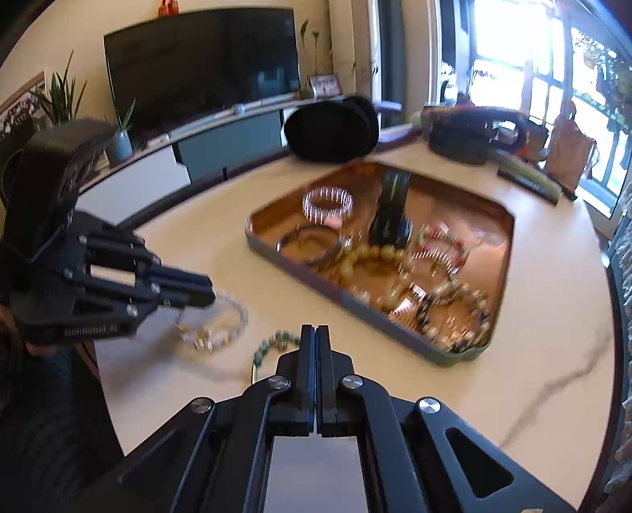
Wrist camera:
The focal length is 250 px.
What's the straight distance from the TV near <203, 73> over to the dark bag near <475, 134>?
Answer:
123.9cm
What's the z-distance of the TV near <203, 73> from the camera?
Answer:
92.1cm
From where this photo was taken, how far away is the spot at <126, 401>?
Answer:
12.4cm
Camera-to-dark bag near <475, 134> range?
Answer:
42.8cm
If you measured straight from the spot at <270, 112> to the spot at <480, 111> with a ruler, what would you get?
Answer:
108.7cm
